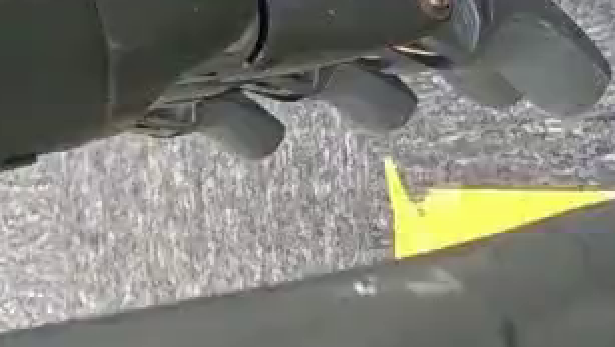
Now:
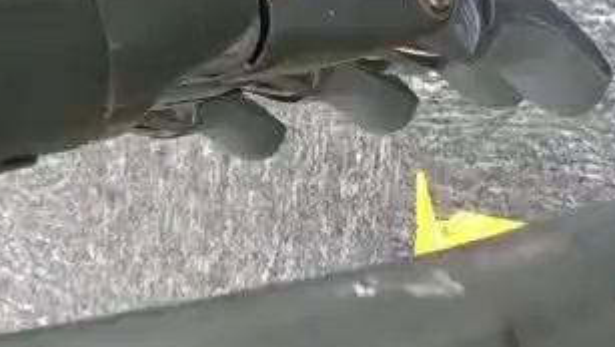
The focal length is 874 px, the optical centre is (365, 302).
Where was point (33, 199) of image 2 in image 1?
[18, 256]
